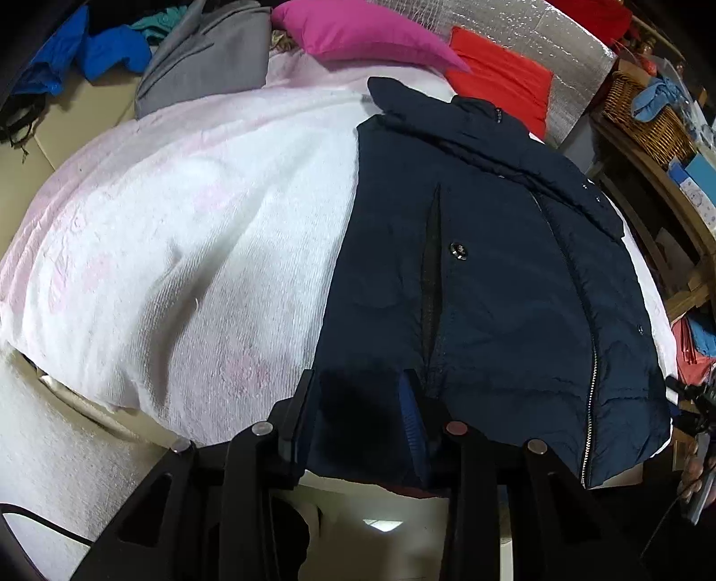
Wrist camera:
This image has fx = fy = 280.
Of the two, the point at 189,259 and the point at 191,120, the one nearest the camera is the point at 189,259.
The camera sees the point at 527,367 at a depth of 156 mm.
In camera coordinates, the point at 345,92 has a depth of 372 mm.
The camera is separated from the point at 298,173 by 213 mm.
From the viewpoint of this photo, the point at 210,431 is 132 mm away.
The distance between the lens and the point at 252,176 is 203 mm.
